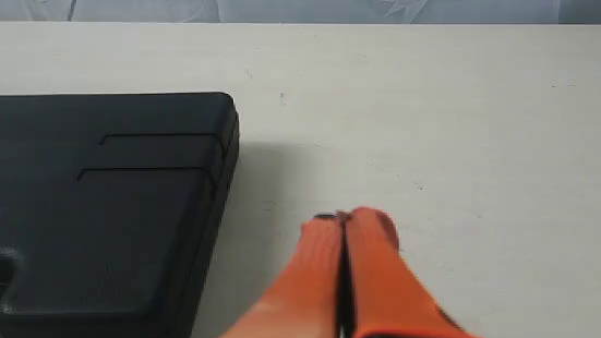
What lateral offset do the fingertips have to make up to be aligned with the case located at (105, 196)?
left 14.1 centimetres

Given the gripper's current pointing direction, how far ahead of the fingertips is the case located at (105, 196)?
18.4 centimetres

